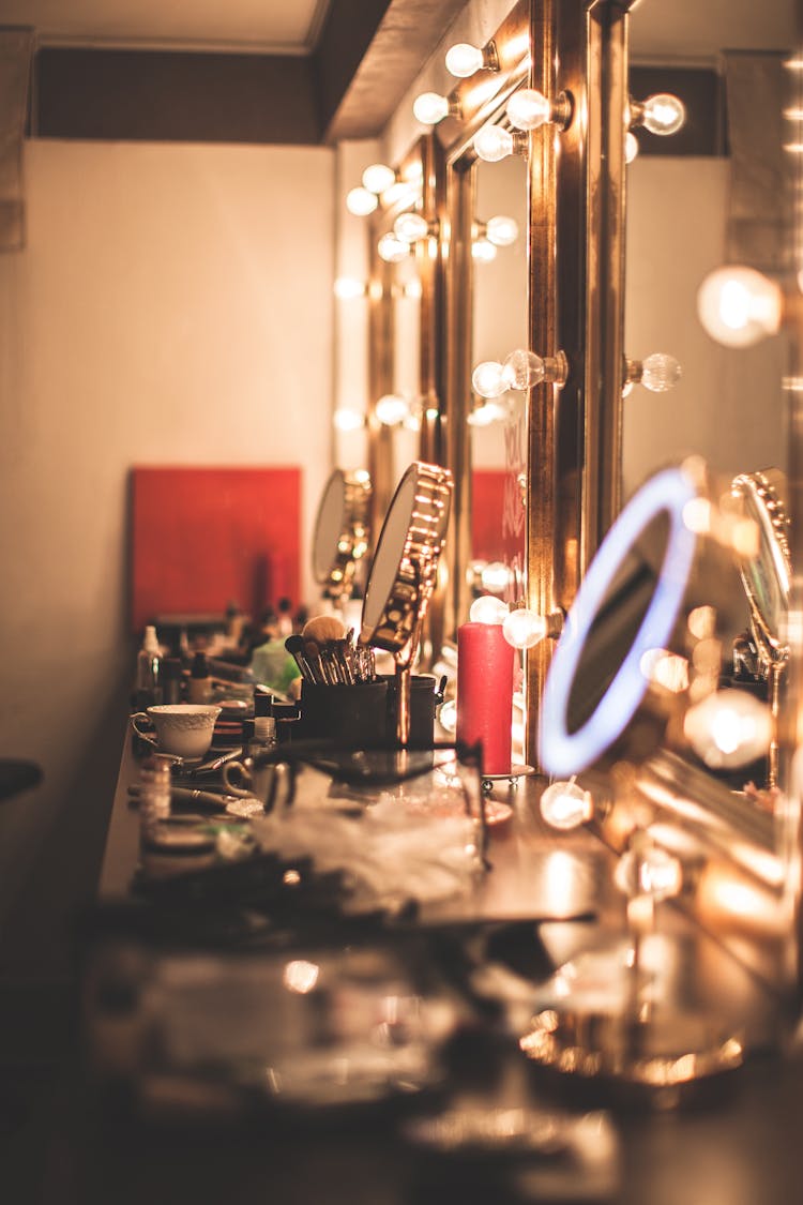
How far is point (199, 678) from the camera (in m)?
2.652
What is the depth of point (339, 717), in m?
1.852
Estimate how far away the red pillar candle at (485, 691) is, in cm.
190.7
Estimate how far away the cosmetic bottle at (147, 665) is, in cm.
298.8
